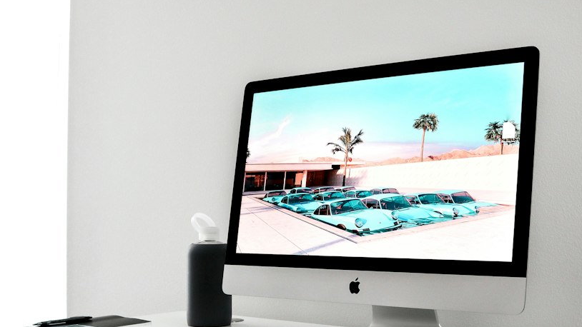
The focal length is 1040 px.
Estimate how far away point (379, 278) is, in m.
1.83
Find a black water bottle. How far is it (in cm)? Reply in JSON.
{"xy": [207, 278], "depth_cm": 204.8}
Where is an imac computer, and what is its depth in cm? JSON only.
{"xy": [388, 190], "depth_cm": 184.4}
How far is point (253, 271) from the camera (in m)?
1.99
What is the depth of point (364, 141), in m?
1.88
